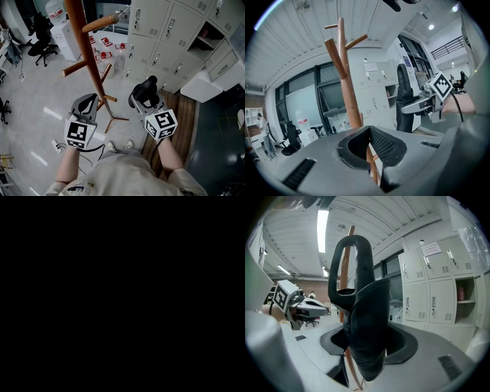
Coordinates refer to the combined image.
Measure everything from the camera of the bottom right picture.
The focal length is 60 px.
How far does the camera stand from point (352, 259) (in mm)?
2296

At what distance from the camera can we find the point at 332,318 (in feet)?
10.09

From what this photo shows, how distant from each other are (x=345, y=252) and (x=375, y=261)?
2179 millimetres

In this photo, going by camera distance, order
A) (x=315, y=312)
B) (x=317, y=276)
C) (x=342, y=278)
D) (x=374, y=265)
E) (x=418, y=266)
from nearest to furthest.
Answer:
(x=315, y=312)
(x=342, y=278)
(x=418, y=266)
(x=374, y=265)
(x=317, y=276)

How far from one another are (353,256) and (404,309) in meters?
2.50

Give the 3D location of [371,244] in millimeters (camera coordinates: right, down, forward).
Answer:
(116, -1577, 1534)

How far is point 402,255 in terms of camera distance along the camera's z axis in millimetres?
668

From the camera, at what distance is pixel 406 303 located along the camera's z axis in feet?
2.05

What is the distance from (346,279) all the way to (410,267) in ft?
2.49

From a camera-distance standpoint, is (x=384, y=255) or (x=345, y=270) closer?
(x=345, y=270)

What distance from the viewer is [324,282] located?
3.70m

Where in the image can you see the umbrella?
[364, 322]

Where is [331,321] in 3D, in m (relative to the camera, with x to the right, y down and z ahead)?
(-1.965, 1.560, 2.631)

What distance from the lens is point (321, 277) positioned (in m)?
3.54

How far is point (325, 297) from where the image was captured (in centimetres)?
368.7

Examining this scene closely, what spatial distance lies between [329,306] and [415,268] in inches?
192.09

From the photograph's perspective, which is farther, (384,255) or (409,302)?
(384,255)

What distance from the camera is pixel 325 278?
365.4 centimetres
